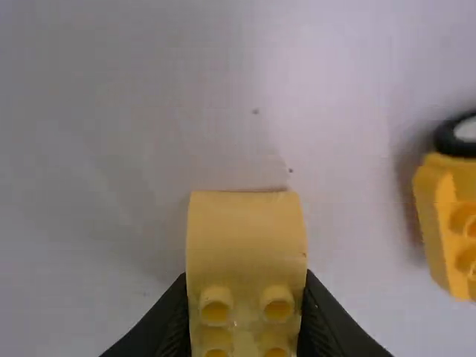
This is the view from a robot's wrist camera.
Question: Under 0.04 m from my fingertips to the yellow block at x=245, y=238? True or false?
Answer: True.

